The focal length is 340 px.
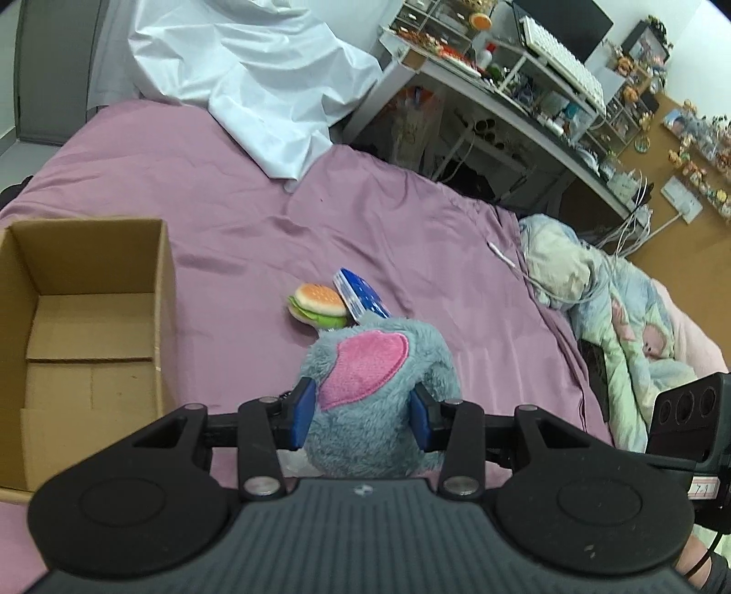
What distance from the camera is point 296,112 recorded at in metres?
0.602

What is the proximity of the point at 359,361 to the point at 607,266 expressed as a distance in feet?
2.721

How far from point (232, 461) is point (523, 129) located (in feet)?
2.489

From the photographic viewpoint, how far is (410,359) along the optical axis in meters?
0.142

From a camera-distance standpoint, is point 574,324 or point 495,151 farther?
point 495,151

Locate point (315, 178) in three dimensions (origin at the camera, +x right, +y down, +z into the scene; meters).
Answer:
(-0.068, -0.187, 0.477)

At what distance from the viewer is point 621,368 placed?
0.512 m

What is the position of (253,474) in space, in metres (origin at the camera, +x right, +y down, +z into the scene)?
(-0.023, 0.036, 0.063)

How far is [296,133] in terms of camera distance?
1.750ft

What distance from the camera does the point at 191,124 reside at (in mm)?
441

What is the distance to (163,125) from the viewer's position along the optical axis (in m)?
0.417

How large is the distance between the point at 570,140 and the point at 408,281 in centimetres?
86.0

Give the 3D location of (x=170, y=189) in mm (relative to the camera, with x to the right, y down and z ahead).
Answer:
(-239, -144, 359)

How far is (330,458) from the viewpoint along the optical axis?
132 mm

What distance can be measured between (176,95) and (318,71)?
29.0 cm

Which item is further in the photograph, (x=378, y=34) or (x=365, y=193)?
(x=378, y=34)

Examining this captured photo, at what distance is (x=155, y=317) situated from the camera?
0.178 metres

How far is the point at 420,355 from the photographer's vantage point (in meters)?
0.145

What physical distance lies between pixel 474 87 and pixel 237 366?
0.620 meters

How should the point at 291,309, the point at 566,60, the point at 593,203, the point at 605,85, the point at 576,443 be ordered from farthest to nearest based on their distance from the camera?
the point at 593,203 > the point at 605,85 > the point at 566,60 > the point at 291,309 > the point at 576,443

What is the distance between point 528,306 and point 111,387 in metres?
0.592

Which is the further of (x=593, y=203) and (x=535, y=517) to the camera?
(x=593, y=203)

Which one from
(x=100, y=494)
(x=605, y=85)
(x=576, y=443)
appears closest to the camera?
(x=100, y=494)
